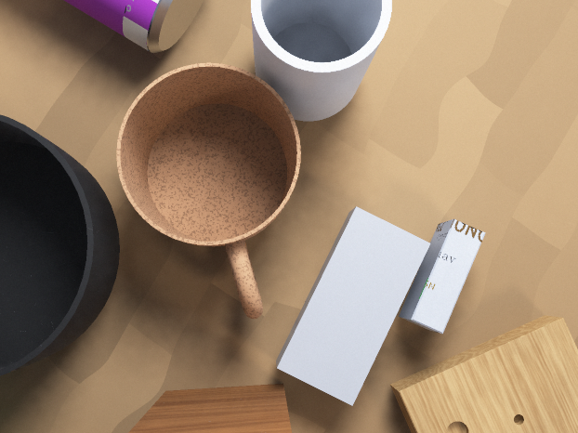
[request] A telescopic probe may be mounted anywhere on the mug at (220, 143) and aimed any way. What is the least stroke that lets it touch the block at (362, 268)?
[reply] 2 cm
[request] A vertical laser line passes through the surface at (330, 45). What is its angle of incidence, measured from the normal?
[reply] 0°
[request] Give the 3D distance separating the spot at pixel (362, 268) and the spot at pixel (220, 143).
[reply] 11 cm
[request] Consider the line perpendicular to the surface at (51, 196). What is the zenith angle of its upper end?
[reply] 0°
